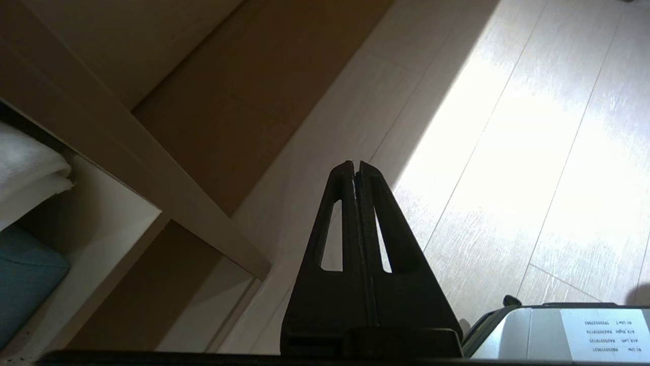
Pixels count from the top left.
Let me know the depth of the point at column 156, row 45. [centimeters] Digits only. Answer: 81.2
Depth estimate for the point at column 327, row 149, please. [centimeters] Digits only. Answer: 79.5
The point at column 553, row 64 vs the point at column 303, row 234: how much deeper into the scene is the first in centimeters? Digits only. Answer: 17.1
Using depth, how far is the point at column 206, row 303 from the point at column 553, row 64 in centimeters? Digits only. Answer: 103.2
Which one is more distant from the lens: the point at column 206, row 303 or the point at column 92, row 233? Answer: point at column 206, row 303
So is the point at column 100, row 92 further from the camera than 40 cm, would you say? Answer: no
